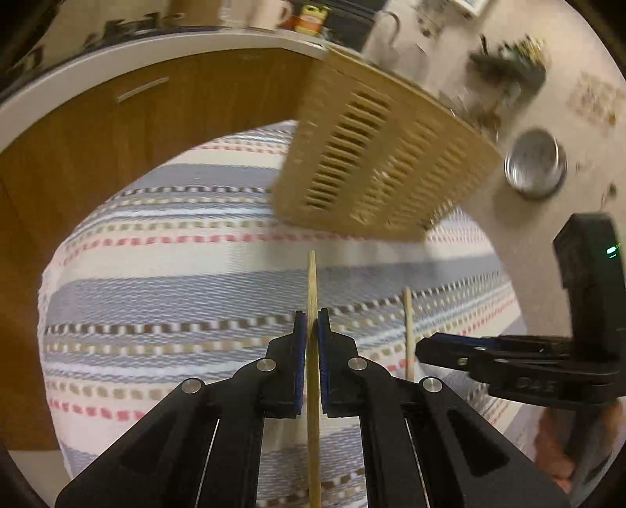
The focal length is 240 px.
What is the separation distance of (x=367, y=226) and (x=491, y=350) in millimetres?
158

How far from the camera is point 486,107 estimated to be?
0.805m

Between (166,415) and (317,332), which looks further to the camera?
(317,332)

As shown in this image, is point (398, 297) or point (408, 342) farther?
point (398, 297)

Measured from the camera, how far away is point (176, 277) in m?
0.151

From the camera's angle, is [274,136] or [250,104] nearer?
[274,136]

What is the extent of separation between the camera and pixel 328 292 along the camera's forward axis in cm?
19.1

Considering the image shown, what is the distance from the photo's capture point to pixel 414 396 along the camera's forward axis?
6.4 centimetres

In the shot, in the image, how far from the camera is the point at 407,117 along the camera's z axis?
127 millimetres

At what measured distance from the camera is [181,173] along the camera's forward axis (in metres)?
0.200

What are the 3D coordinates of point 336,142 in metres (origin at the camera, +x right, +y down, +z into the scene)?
(0.016, -0.079, 0.147)

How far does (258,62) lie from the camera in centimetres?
64.5

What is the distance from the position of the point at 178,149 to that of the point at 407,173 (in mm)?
612

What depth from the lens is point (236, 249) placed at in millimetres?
181

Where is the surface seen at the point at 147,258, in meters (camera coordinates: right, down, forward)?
(-0.122, -0.001, 0.148)

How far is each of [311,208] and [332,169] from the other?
44 mm

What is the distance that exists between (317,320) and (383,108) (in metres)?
0.130
